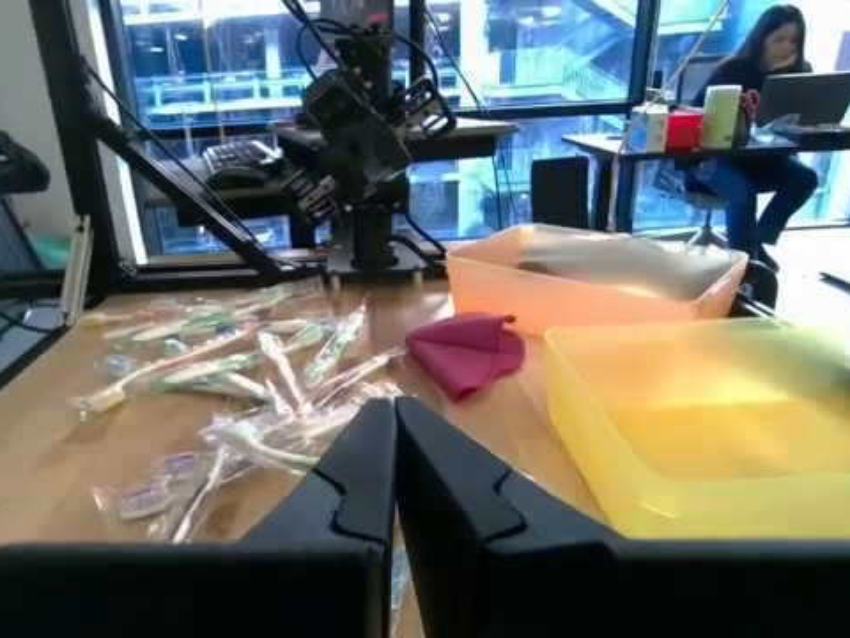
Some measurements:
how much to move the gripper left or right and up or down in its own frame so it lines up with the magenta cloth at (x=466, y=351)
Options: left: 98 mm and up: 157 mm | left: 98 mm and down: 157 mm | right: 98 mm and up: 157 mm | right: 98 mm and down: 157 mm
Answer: right: 98 mm and down: 157 mm
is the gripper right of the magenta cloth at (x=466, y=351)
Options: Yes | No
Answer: No
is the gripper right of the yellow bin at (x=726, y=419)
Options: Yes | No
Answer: No
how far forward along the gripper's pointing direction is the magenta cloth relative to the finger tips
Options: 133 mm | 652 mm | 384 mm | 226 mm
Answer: 384 mm
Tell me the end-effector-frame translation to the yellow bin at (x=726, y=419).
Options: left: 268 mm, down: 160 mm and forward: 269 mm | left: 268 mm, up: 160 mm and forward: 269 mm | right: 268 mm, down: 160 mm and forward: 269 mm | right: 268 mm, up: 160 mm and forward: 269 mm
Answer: right: 268 mm, down: 160 mm and forward: 269 mm
